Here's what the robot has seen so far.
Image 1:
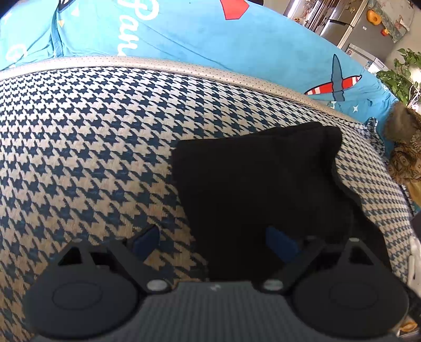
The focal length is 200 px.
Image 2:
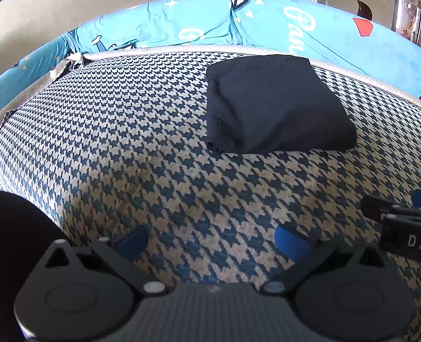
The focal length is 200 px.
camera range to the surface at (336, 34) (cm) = 34.5
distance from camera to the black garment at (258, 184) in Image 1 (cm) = 16.6
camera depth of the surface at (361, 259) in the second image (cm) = 6.1
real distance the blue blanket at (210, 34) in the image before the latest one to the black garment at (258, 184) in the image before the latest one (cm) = 30.0
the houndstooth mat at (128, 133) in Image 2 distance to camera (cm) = 27.9
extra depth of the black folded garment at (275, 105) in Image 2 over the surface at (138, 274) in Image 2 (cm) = 18.3
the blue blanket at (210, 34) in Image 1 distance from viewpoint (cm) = 28.5
